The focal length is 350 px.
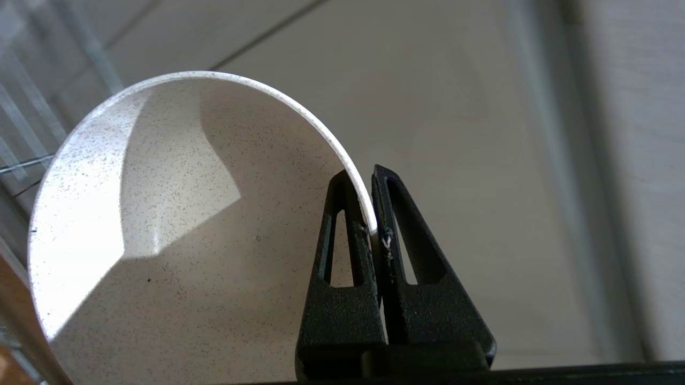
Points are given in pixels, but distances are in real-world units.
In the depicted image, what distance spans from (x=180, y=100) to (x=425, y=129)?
0.165 m

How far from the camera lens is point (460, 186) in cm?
25.8

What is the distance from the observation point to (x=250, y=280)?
7.36 inches

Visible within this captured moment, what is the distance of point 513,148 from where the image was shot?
0.232 m

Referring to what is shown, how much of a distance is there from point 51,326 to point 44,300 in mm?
12

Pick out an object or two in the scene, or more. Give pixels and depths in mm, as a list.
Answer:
- cream-white bowl (177, 224): 188 mm

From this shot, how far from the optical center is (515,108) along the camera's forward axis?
0.221 m

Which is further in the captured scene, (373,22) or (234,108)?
(373,22)

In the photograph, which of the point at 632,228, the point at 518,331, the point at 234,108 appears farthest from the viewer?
the point at 518,331

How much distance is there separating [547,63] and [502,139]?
52 mm

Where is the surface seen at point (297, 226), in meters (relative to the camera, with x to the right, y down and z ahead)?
(-0.022, 0.014, 0.174)

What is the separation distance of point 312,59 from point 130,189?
155mm

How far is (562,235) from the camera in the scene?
0.803 feet

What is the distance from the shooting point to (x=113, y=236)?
176 millimetres

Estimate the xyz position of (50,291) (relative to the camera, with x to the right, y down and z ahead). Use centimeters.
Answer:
(-13.1, 4.2, 15.5)

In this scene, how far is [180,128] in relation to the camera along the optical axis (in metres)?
0.163

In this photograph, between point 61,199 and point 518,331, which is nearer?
point 61,199

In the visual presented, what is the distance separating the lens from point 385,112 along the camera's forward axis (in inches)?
10.03
